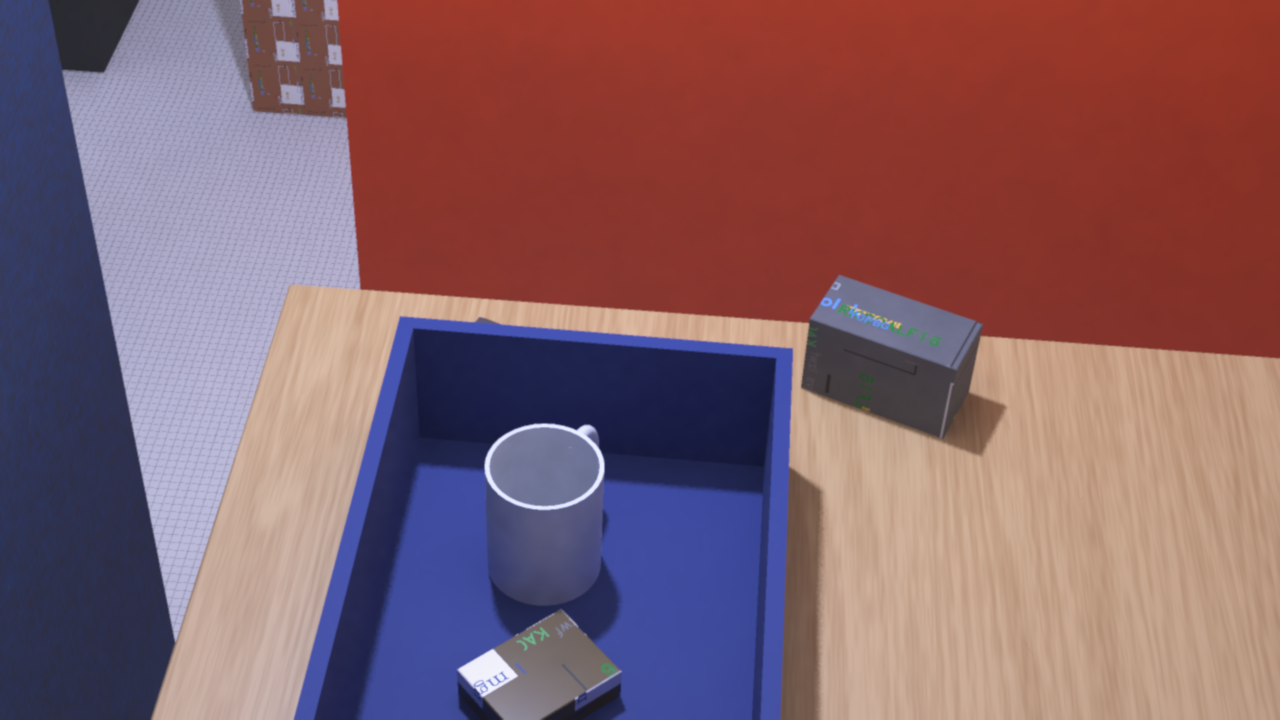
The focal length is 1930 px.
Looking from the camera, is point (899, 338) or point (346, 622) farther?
point (899, 338)

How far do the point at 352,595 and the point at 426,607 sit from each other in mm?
127

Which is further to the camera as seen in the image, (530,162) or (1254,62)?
(530,162)

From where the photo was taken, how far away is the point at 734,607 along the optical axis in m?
1.424

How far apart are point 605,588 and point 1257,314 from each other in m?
0.921

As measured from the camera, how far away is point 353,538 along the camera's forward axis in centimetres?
130.5

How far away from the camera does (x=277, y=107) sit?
2951mm

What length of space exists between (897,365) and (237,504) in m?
0.528

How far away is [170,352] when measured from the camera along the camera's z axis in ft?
8.394

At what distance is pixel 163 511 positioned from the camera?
7.709ft

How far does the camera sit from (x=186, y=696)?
135.1cm

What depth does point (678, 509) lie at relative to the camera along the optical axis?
1.495 m

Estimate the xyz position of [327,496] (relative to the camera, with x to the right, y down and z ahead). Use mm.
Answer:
(-242, 106, 1496)

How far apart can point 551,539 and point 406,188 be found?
715 millimetres

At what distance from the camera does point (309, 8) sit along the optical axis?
2.827 metres

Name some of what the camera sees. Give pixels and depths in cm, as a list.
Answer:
- box (890, 355): 153.7 cm

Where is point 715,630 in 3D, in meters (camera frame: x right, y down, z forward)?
(0.055, 0.197, 1.408)
